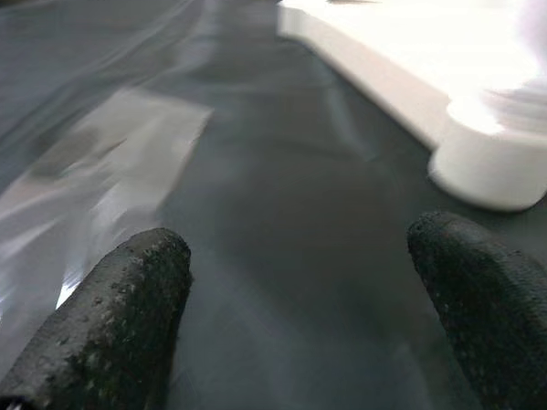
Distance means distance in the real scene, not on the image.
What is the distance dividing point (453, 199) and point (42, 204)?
19.2 centimetres

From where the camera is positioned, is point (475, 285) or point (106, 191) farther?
point (106, 191)

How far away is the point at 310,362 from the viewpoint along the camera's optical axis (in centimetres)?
10.9

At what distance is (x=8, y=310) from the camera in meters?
0.109

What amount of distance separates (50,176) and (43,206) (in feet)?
0.083

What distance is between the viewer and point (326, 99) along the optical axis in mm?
287

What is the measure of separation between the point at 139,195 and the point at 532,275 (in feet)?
0.494

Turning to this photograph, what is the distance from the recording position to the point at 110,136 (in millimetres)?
212

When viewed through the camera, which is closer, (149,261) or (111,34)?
(149,261)

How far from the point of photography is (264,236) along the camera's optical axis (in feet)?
0.509

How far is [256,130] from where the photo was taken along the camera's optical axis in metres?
0.235

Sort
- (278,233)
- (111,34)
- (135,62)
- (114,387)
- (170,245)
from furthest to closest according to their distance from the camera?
(111,34) → (135,62) → (278,233) → (170,245) → (114,387)

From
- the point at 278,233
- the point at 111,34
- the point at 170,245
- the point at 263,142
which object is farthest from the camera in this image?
the point at 111,34

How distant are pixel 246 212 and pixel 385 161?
0.320 ft

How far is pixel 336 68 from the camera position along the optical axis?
343 millimetres

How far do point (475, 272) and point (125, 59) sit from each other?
0.340m

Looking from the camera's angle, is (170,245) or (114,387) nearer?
(114,387)

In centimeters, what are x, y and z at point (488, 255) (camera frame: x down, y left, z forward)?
(1.0, -4.3, 7.4)

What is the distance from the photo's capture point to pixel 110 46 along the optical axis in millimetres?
359

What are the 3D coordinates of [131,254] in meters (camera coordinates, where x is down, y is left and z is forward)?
(0.010, 0.029, 0.076)

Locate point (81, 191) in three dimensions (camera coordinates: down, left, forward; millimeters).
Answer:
(-6, 87, 167)

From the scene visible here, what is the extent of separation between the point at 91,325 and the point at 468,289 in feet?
0.235

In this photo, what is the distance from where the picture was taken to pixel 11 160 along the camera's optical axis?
187 millimetres
